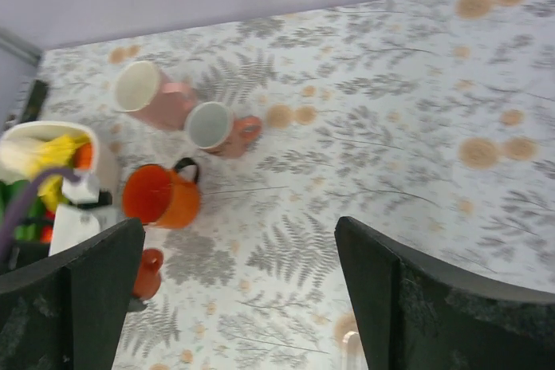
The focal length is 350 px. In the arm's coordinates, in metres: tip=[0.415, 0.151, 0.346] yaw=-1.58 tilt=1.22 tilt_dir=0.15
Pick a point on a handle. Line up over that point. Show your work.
Handle: at (186, 162)
Going straight down, the gripper lands at: (346, 268)
Error right in the image ≈ -0.193 m
Error up in the image ≈ 0.146 m
Image right, in the arm's axes = (cos(yaw), sin(yaw)) = (cos(-1.58), sin(-1.58)) = (-0.009, -1.000)
Image up, in the arm's axes = (-sin(yaw), cos(yaw)) = (1.000, -0.009)
Move = error right · image right + error up · image up = -0.193 · (-0.009, -1.000) + 0.146 · (1.000, -0.009) = (0.148, 0.192) m
Target = tip + move = (0.415, 0.151) + (0.148, 0.192) = (0.563, 0.343) m
Length of the move = √(0.148² + 0.192²) = 0.242 m
Lined up before the move (within 0.02 m)? 0.242 ≥ 0.02, so no
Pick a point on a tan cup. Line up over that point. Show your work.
Tan cup: at (156, 99)
Going straight down, the gripper lands at: (346, 268)
Error right in the image ≈ -0.224 m
Error up in the image ≈ 0.234 m
Image right, in the arm's axes = (cos(yaw), sin(yaw)) = (cos(-1.58), sin(-1.58)) = (-0.009, -1.000)
Image up, in the arm's axes = (-sin(yaw), cos(yaw)) = (1.000, -0.009)
Move = error right · image right + error up · image up = -0.224 · (-0.009, -1.000) + 0.234 · (1.000, -0.009) = (0.236, 0.222) m
Target = tip + move = (0.415, 0.151) + (0.236, 0.222) = (0.651, 0.373) m
Length of the move = √(0.236² + 0.222²) = 0.324 m
Lined up before the move (within 0.02 m)? 0.324 ≥ 0.02, so no
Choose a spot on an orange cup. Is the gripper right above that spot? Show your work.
Orange cup: at (161, 196)
Going straight down, the gripper lands at: (346, 268)
Error right in the image ≈ -0.270 m
Error up in the image ≈ 0.118 m
Image right, in the arm's axes = (cos(yaw), sin(yaw)) = (cos(-1.58), sin(-1.58)) = (-0.009, -1.000)
Image up, in the arm's axes = (-sin(yaw), cos(yaw)) = (1.000, -0.009)
Move = error right · image right + error up · image up = -0.270 · (-0.009, -1.000) + 0.118 · (1.000, -0.009) = (0.120, 0.269) m
Target = tip + move = (0.415, 0.151) + (0.120, 0.269) = (0.535, 0.420) m
Length of the move = √(0.120² + 0.269²) = 0.295 m
Lined up (within 0.02 m)? 0.295 ≥ 0.02, so no
